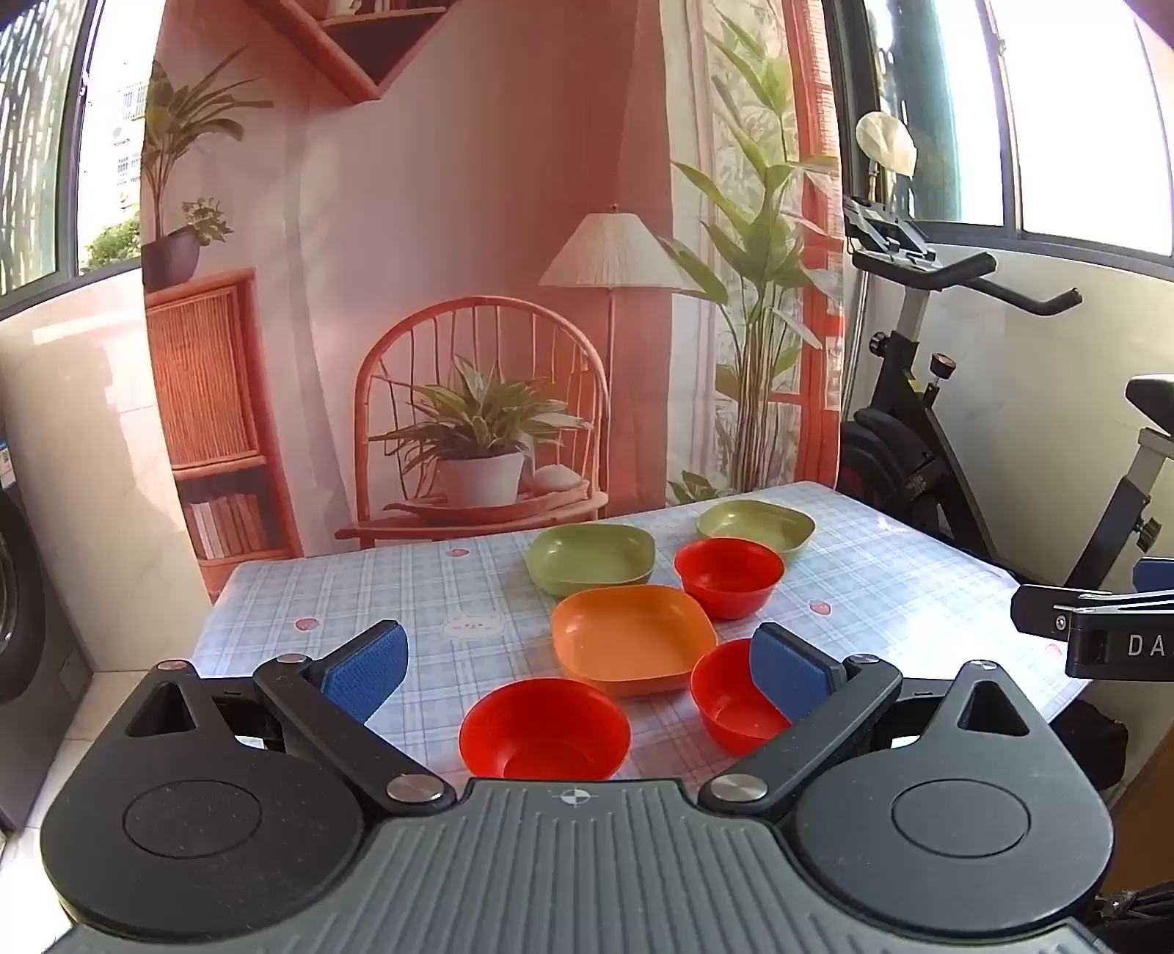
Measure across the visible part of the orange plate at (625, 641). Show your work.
True size ≈ 14.8 cm
Opposite edges: (555, 648), (714, 631)
Size in pixels = √((714 − 555)² + (648 − 631)²) = 160 px
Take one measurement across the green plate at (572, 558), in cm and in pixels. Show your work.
True size ≈ 15.4 cm
Opposite edges: (527, 567), (654, 545)
Size in pixels = √((654 − 527)² + (567 − 545)²) = 129 px
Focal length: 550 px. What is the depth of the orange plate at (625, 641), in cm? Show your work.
Distance from the camera = focal length × true size ÷ size in pixels = 550 × 14.8 ÷ 160 = 50.9 cm
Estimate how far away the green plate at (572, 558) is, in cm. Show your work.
Distance from the camera = focal length × true size ÷ size in pixels = 550 × 15.4 ÷ 129 = 65.7 cm
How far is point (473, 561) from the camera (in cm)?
68.3
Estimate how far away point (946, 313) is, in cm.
107.0
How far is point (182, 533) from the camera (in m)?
1.052
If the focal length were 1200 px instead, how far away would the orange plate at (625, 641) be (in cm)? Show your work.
Distance from the camera = focal length × true size ÷ size in pixels = 1200 × 14.8 ÷ 160 = 111.0 cm
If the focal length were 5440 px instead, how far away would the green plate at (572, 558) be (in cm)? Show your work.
Distance from the camera = focal length × true size ÷ size in pixels = 5440 × 15.4 ÷ 129 = 649.4 cm
